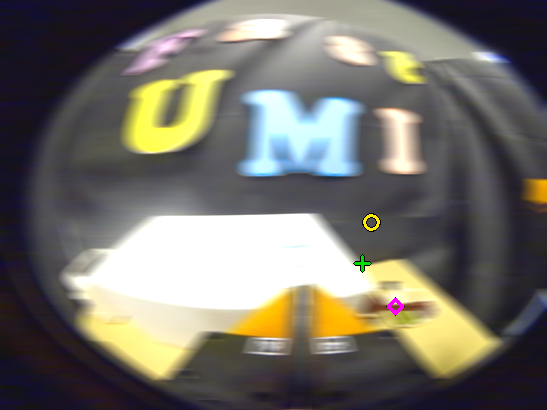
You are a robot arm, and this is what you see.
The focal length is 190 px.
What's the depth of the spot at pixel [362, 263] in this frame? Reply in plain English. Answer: 59.7 cm or so.
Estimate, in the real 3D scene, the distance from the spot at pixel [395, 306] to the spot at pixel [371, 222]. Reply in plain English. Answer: Just about 39.0 cm.
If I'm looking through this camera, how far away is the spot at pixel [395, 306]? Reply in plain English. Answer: The camera is 24.3 cm from the spot at pixel [395, 306].
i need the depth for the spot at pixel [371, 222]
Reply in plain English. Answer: The depth is 58.0 cm.
